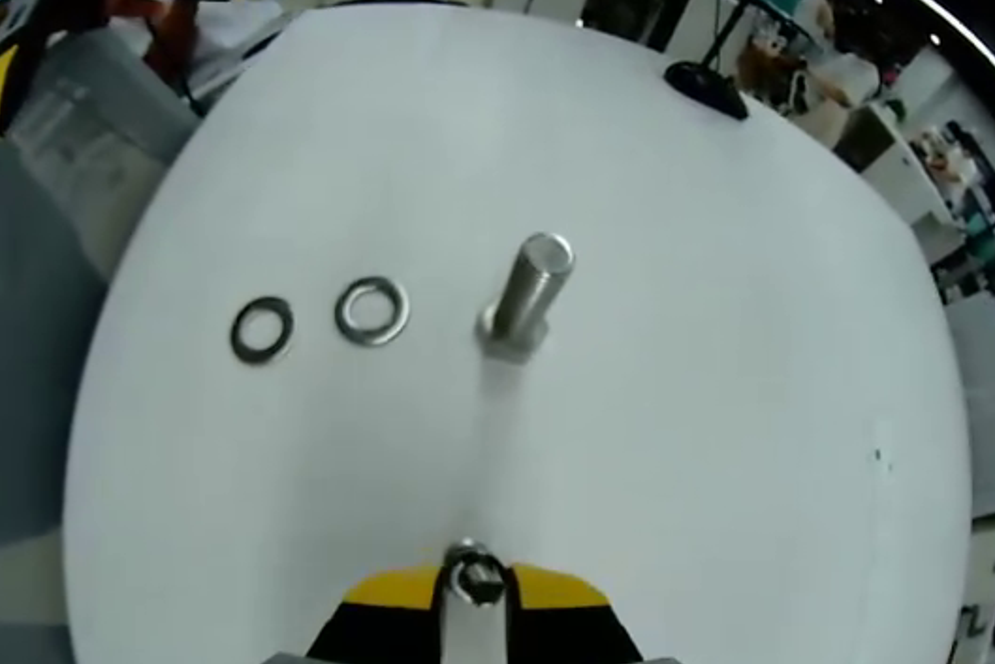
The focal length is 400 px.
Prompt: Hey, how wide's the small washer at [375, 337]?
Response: For the small washer at [375, 337], the width is 3.5cm.

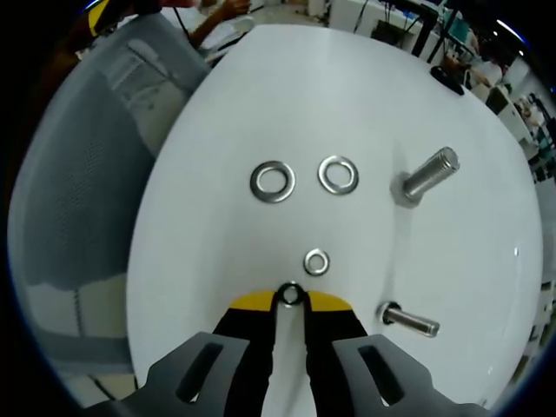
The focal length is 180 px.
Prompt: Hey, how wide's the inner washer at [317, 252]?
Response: For the inner washer at [317, 252], the width is 1.9cm.

